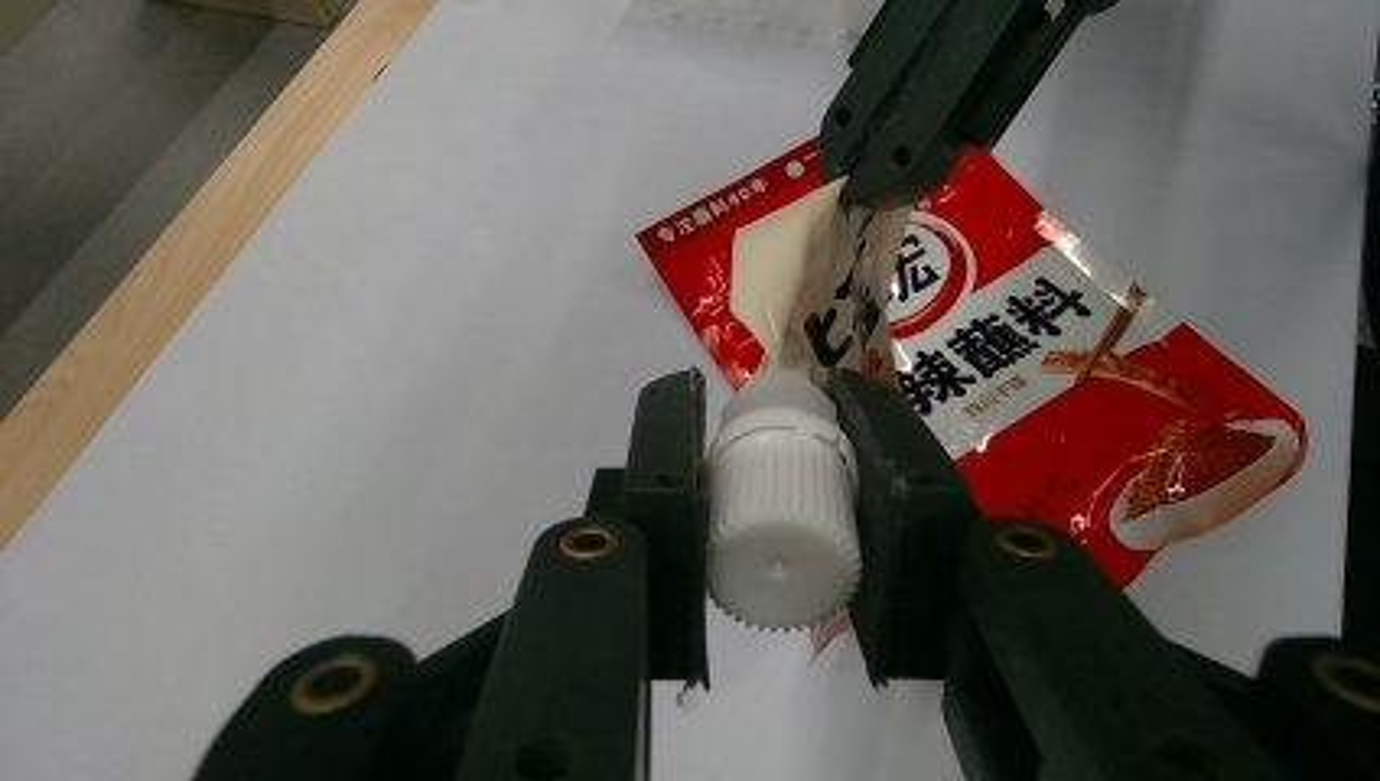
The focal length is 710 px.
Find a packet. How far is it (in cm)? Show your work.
Position in the image: (1117, 437)
Opposite edges: (713, 192), (1276, 484)
Span in the image = sqrt((1276 - 713)**2 + (484 - 192)**2) = 634 px
Physical span ~ 23.8 cm
Depth = focal length * physical span / span in the image = 710 * 23.8 / 634 = 26.7 cm
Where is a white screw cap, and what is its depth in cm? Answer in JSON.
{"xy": [782, 463], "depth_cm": 8.9}
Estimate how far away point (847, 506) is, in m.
0.088
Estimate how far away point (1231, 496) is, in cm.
23.7
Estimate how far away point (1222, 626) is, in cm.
22.7
